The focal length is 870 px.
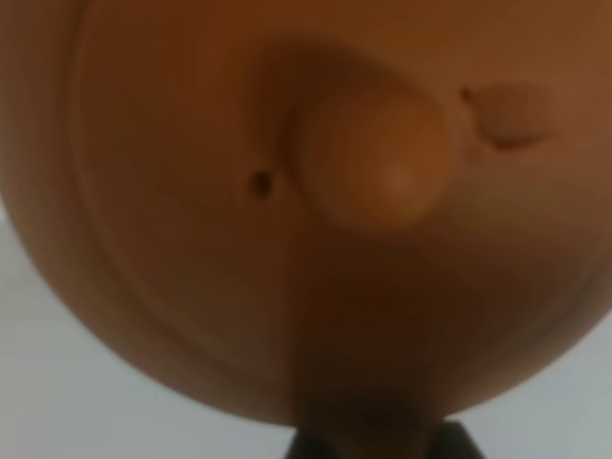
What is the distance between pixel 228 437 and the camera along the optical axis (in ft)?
1.222

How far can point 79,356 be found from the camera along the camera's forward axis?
0.374m

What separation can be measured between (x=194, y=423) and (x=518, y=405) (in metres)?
0.140

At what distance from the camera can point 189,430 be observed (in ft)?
1.219

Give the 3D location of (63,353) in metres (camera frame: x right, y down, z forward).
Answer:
(-0.102, 0.052, 0.374)

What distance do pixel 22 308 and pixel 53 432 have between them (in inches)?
2.09

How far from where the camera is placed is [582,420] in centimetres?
37.8

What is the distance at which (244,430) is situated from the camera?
373 mm

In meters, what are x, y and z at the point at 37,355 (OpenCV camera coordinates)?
(-0.113, 0.053, 0.374)

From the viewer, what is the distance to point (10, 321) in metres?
0.374

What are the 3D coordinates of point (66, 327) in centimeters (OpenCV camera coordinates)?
(-10.1, 4.1, 37.5)

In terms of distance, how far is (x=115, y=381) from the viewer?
0.373 m

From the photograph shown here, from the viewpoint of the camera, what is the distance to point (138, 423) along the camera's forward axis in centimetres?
37.1

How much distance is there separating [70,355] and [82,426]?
30 mm

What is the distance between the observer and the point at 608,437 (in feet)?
1.241
